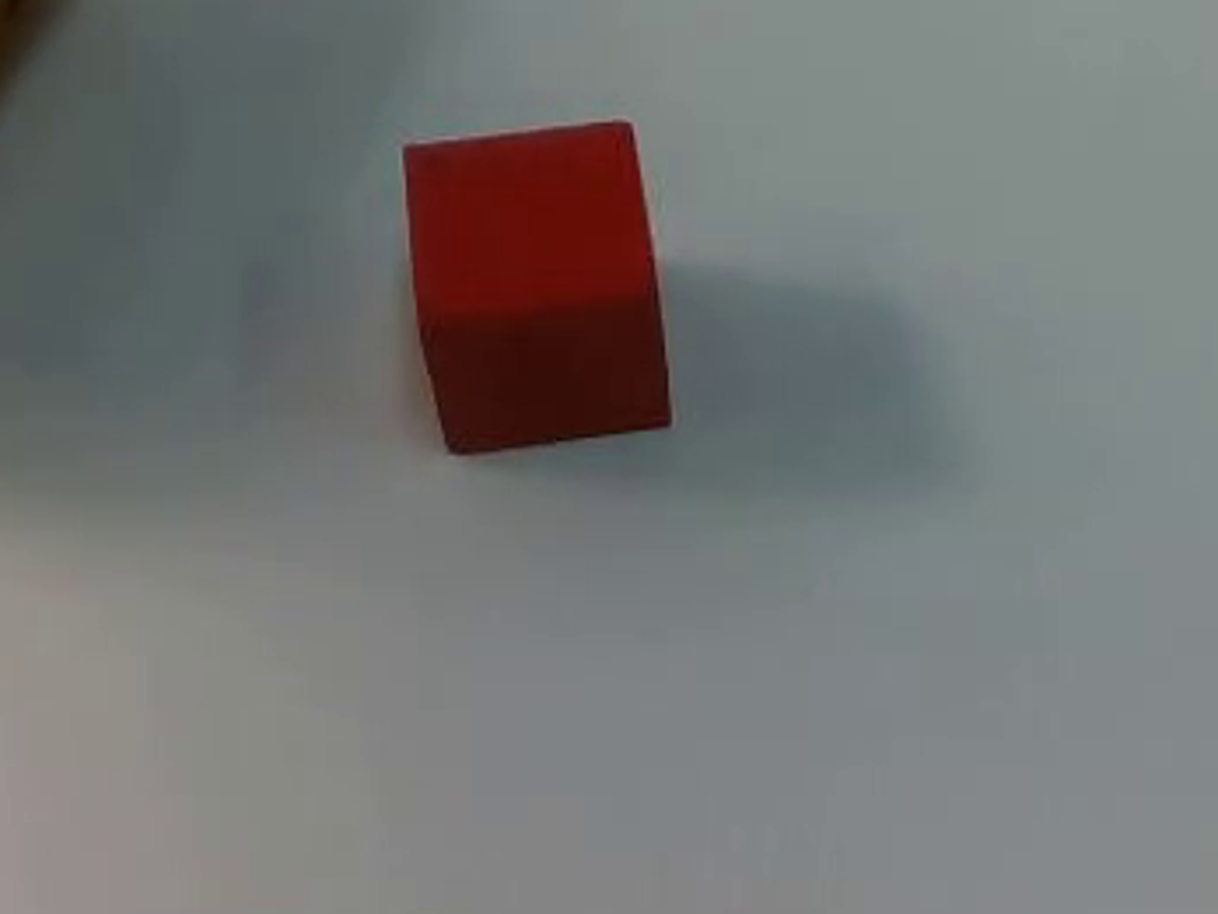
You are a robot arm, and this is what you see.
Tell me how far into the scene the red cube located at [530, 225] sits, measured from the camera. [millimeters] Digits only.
435
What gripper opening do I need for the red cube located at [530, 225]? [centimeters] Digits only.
4.7
